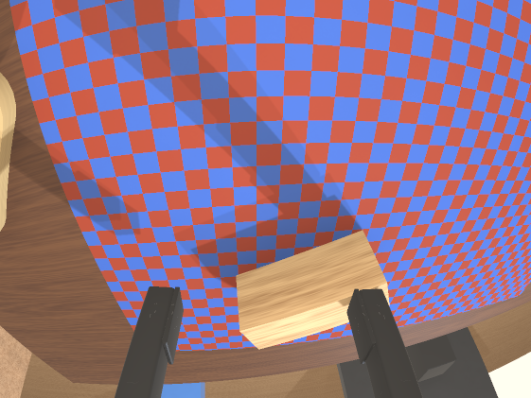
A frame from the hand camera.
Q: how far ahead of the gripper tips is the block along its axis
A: 11 millimetres
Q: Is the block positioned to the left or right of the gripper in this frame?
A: right
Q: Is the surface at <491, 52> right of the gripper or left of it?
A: right
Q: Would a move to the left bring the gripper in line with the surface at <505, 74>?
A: no
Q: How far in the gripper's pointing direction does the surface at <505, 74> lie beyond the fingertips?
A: 28 millimetres
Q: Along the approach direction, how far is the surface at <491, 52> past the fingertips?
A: 26 millimetres
